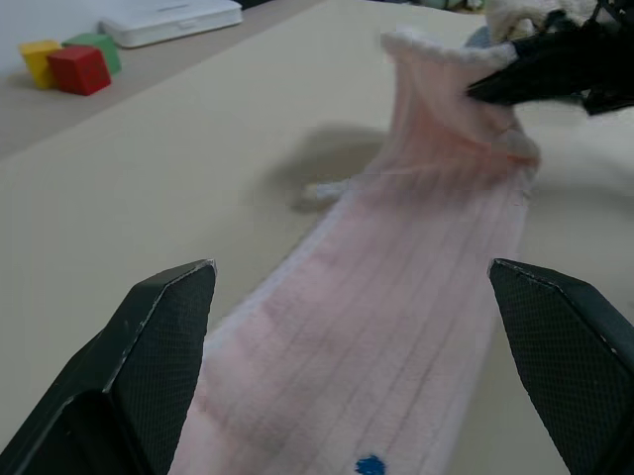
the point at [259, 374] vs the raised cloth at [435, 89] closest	The point at [259, 374]
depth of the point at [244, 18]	65.7 cm
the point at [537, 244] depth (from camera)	24.6 cm
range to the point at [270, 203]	27.4 cm
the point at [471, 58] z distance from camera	24.8 cm
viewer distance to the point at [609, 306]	6.8 cm
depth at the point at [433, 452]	15.5 cm
